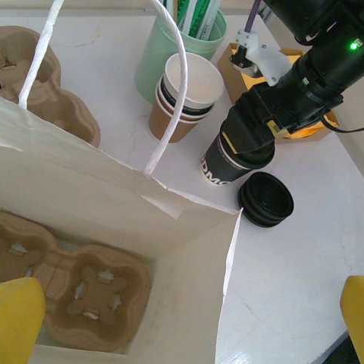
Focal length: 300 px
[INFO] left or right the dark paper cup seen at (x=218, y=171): right
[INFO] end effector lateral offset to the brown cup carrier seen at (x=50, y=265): 6.2 in to the left
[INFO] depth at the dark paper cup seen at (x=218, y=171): 18.4 in
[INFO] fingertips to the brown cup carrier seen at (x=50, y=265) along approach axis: 7.5 in
